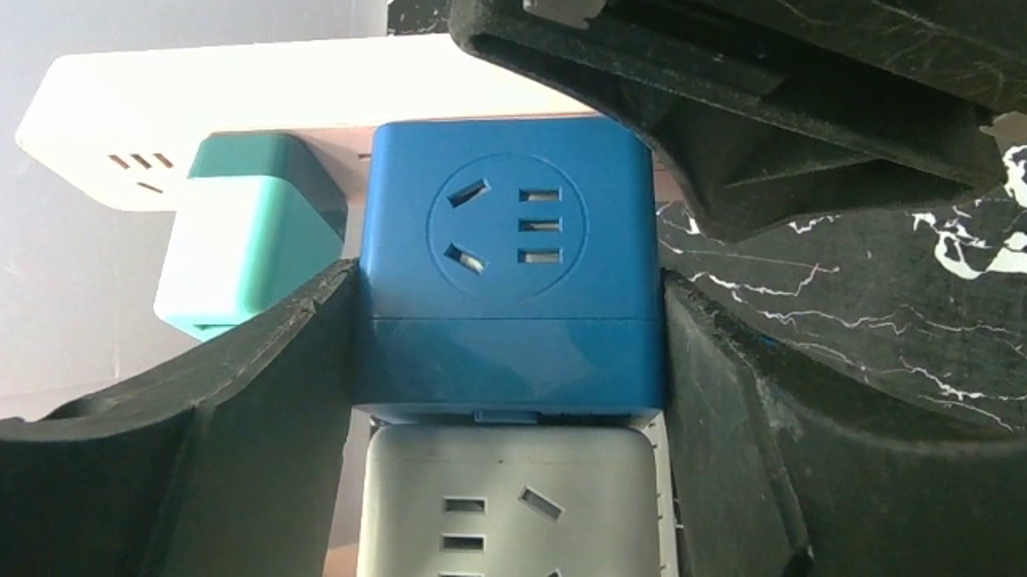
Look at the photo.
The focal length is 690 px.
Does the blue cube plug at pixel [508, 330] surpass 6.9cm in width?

No

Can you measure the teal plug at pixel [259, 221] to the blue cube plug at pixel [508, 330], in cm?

A straight line from the teal plug at pixel [259, 221] to the blue cube plug at pixel [508, 330] would be 5.8cm long.

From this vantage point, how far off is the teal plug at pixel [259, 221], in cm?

Looking through the camera, the teal plug at pixel [259, 221] is about 14.2cm away.

